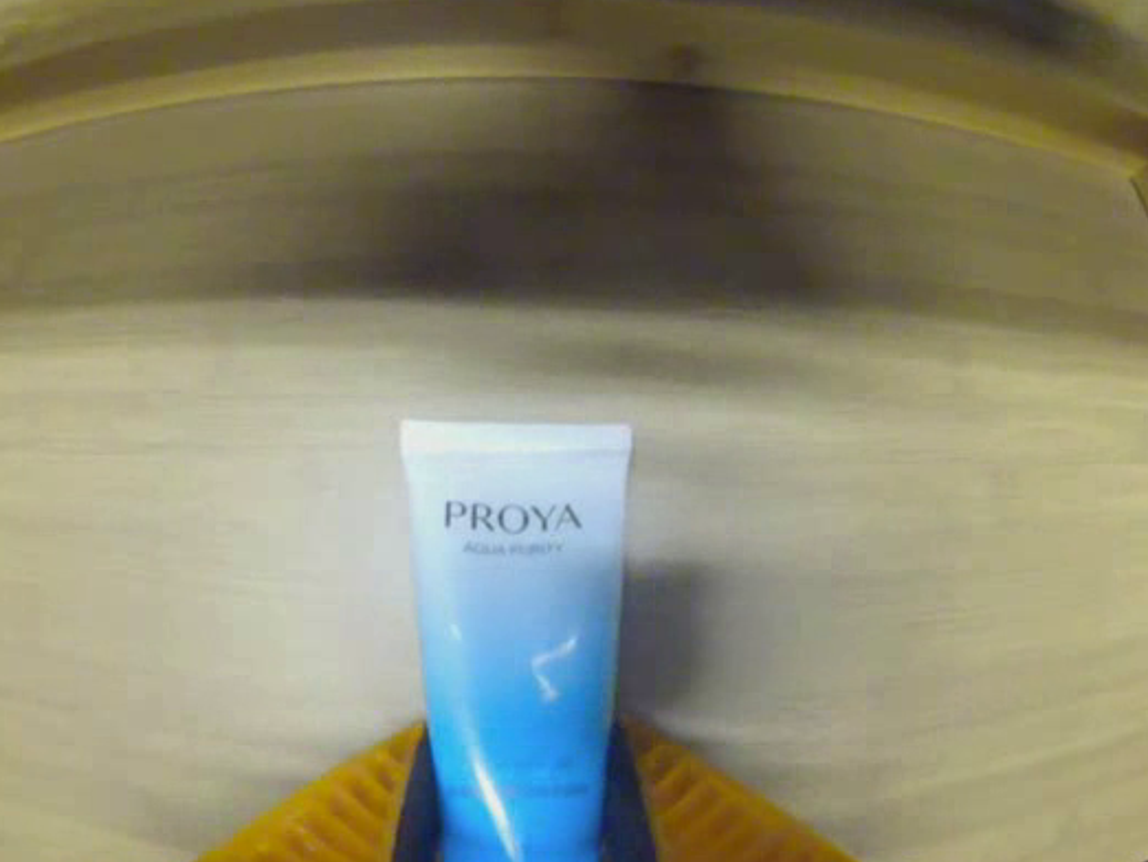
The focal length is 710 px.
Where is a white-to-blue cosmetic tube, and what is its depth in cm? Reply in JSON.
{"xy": [520, 487], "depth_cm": 10.6}
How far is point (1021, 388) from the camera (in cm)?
17.1
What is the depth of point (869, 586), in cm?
15.5
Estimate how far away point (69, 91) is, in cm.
16.8
